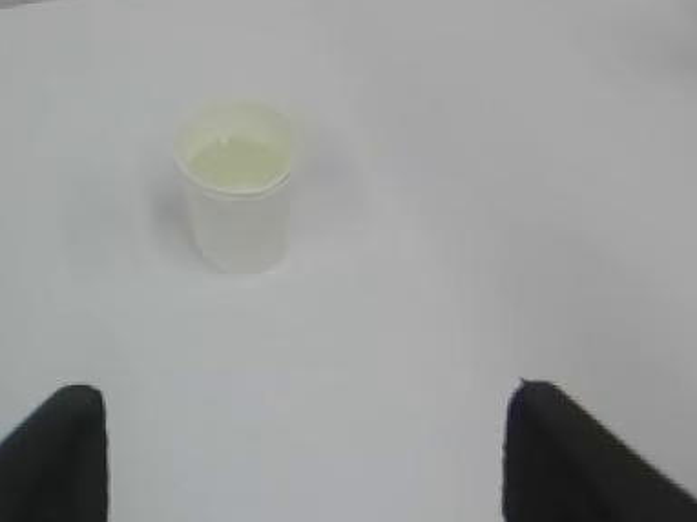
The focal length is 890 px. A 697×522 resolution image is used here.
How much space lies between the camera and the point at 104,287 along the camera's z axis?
507mm

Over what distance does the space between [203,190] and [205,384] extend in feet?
0.337

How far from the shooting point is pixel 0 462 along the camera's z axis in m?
0.095

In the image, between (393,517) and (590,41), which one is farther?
(590,41)

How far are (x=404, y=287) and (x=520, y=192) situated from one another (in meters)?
0.108

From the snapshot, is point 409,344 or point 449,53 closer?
point 409,344

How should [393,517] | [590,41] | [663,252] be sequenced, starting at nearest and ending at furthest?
[393,517] → [663,252] → [590,41]

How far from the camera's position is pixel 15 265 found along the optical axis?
0.513 m

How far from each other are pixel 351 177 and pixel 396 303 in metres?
0.100

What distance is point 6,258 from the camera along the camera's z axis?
51.5cm

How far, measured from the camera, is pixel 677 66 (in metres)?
0.651

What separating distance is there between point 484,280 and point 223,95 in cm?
22.3

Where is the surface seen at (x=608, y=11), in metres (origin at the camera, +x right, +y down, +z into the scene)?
(0.196, -0.189, 0.687)

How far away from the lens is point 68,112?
593 mm

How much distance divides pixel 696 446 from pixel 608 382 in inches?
1.97

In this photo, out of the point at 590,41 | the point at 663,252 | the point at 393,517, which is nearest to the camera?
the point at 393,517

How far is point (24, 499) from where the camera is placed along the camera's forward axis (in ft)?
0.295

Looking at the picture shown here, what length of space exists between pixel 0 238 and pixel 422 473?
0.918ft

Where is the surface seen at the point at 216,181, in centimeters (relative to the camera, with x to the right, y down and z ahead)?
(-7.3, -4.4, 49.1)

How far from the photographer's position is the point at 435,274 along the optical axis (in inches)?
20.65

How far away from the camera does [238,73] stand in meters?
0.626

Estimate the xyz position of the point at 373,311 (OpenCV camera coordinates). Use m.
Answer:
(0.014, 0.028, 0.507)

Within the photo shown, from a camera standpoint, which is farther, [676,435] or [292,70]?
[292,70]
